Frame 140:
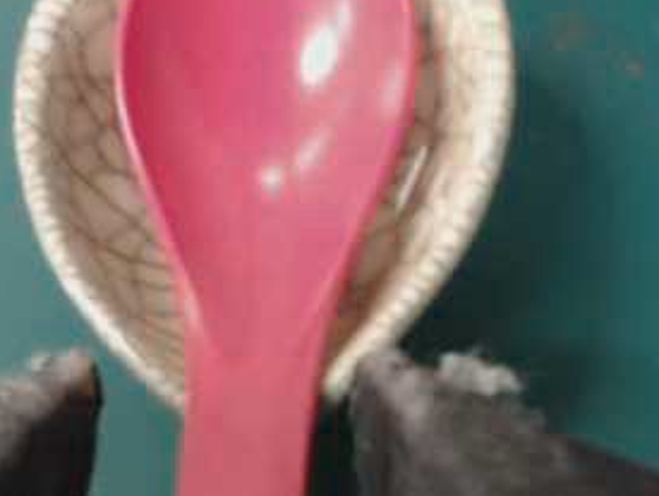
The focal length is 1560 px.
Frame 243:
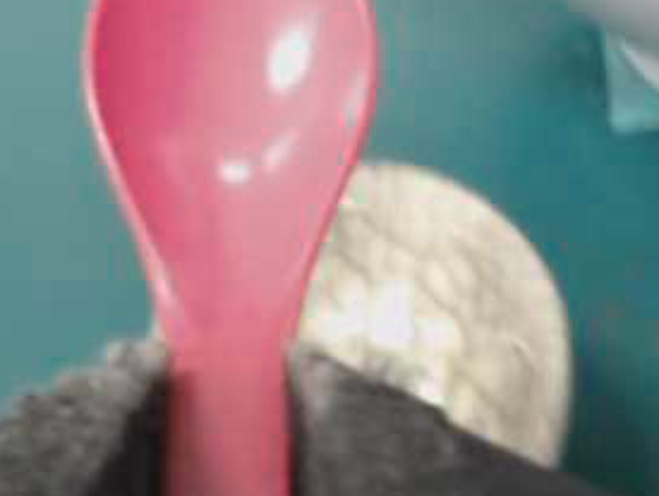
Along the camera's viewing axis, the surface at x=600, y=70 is 317 millimetres out.
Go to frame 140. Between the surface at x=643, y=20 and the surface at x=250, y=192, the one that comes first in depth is the surface at x=250, y=192.
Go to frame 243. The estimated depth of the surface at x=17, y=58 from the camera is 325 millimetres.
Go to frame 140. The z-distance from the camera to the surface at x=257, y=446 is 174 millimetres.
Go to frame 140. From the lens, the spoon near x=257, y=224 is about 192 millimetres away.
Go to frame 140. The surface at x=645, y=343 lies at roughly 206 millimetres from the camera.
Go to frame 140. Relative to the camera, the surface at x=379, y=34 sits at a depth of 201 millimetres.
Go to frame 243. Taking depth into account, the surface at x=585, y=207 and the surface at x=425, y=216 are 51 millimetres apart.
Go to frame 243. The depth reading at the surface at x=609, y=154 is 302 millimetres.
